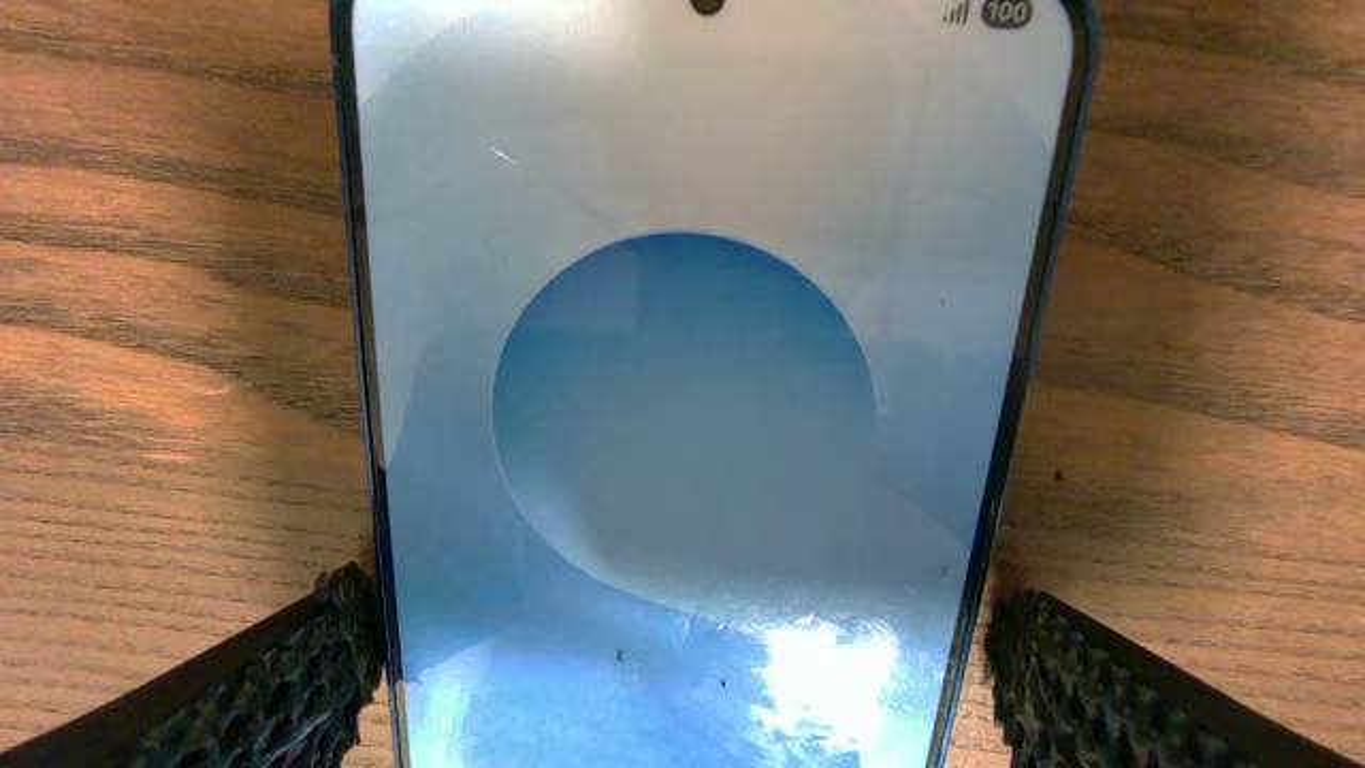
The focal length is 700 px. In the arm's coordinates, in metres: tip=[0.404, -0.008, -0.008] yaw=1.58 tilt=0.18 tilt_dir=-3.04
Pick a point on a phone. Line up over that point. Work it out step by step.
Phone: at (709, 201)
Where the gripper would land: (680, 629)
Error right in the picture ≈ 0.003 m
Error up in the picture ≈ 0.057 m
Picture right, in the arm's axes = (cos(yaw), sin(yaw)) = (cos(1.58), sin(1.58)) = (-0.009, 1.000)
Picture up, in the arm's axes = (-sin(yaw), cos(yaw)) = (-1.000, -0.009)
Move = error right * picture right + error up * picture up = 0.003 * (-0.009, 1.000) + 0.057 * (-1.000, -0.009) = (-0.057, 0.002) m
Goal = tip + move = (0.404, -0.008) + (-0.057, 0.002) = (0.347, -0.006) m
Length of the move = sqrt((-0.057)^2 + 0.002^2) = 0.057 m
Already lined up (within 0.02 m)? 0.057 >= 0.02, so no
